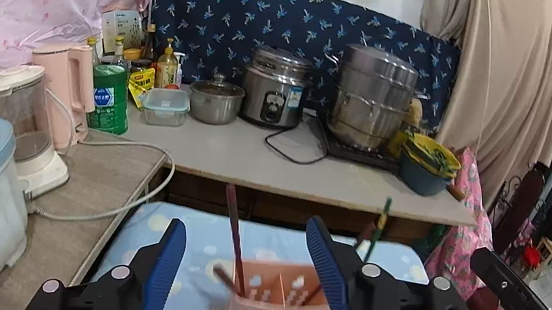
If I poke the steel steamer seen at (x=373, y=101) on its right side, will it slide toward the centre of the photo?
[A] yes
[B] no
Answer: A
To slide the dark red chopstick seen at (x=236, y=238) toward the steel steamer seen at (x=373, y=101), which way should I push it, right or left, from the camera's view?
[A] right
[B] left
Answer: A
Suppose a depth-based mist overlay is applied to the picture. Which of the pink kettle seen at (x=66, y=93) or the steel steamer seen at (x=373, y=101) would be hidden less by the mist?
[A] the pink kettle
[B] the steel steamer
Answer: A
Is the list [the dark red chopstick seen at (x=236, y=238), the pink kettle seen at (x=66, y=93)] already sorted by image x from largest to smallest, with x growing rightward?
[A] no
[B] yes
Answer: B
